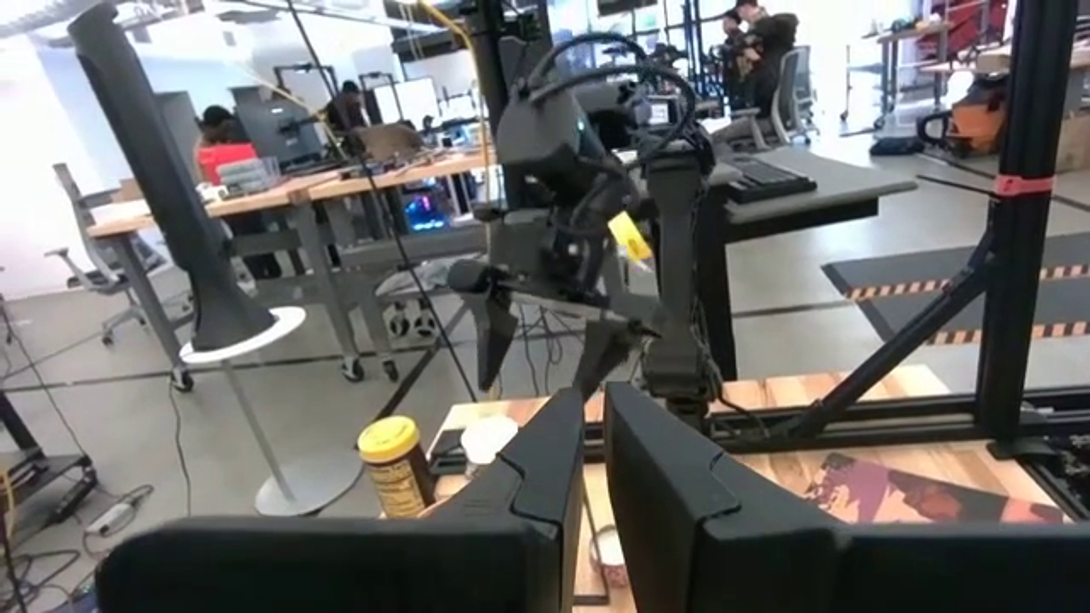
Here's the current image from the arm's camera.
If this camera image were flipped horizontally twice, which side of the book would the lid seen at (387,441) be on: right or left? left
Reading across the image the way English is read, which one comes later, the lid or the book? the book
